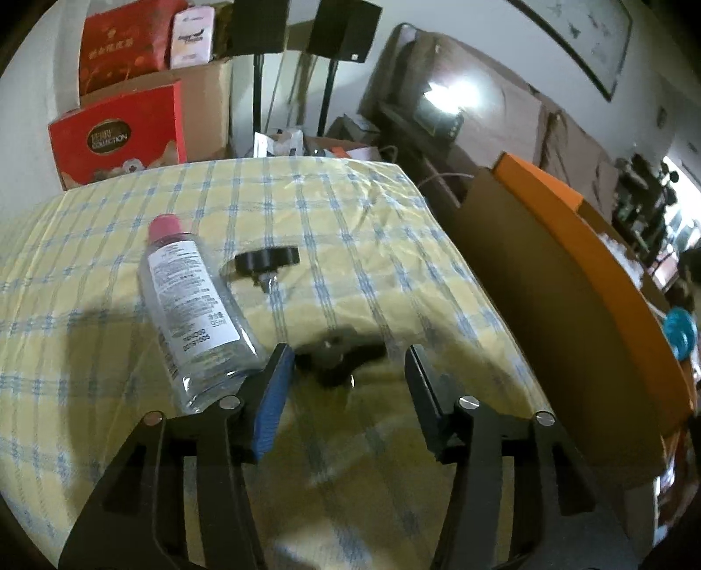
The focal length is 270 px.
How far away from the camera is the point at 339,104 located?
0.875 meters

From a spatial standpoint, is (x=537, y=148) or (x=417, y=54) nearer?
(x=417, y=54)

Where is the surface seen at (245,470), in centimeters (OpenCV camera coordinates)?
(-4.4, 8.1, 9.0)

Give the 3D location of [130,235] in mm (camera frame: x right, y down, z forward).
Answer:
(-169, -36, 158)

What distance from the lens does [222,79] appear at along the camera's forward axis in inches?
16.94

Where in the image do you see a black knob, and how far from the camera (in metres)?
(337,363), 0.129 metres

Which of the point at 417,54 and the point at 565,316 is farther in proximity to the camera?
the point at 417,54

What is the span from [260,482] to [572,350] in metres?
0.217

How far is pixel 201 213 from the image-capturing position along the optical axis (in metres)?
0.189

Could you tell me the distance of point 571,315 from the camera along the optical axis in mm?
150

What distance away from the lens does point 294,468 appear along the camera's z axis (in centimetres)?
9.6

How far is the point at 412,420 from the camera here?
121 millimetres

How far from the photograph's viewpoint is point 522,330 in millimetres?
196

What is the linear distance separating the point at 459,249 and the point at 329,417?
0.229 meters

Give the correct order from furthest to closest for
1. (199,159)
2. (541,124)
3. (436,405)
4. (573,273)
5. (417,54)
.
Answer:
(541,124) → (417,54) → (199,159) → (573,273) → (436,405)

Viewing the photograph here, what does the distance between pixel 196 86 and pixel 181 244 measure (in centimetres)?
54.3

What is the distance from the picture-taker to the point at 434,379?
8.7cm

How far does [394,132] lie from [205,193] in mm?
637
